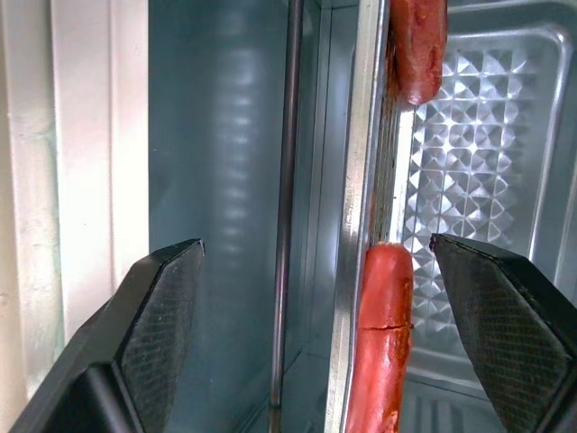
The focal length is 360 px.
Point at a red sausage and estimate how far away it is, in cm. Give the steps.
Position in the image: (383, 334)
Endpoints: (357, 336), (409, 342)
Span in the image = √((409 − 357)² + (342 − 336)²) = 52 px
Actual span ≈ 1.7 cm
Depth = focal length × actual span / span in the image = 360 × 1.7 / 52 = 11.8 cm
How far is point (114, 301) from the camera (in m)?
0.064
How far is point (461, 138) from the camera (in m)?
0.240
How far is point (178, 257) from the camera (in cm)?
8.8
